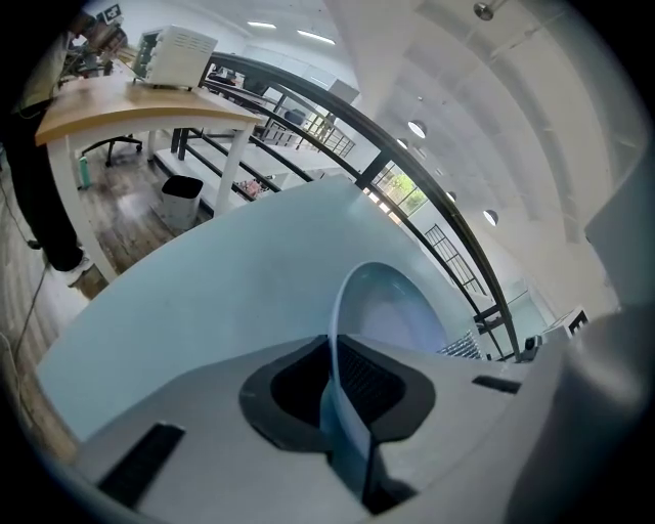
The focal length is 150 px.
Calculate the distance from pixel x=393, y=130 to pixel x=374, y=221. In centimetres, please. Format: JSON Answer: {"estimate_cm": 701.3}
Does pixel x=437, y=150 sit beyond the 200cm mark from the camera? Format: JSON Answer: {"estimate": true}
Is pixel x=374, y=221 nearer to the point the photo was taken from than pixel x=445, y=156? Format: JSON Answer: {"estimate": true}
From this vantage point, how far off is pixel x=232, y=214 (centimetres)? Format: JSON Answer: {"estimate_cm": 14.9}
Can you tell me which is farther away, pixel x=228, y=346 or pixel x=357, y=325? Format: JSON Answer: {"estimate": "pixel x=357, y=325"}
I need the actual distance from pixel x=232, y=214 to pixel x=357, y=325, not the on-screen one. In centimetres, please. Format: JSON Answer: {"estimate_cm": 17.9}
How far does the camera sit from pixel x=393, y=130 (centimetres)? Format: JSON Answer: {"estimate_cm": 473.5}
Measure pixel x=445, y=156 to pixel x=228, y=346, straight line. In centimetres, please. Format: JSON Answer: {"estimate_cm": 689.9}
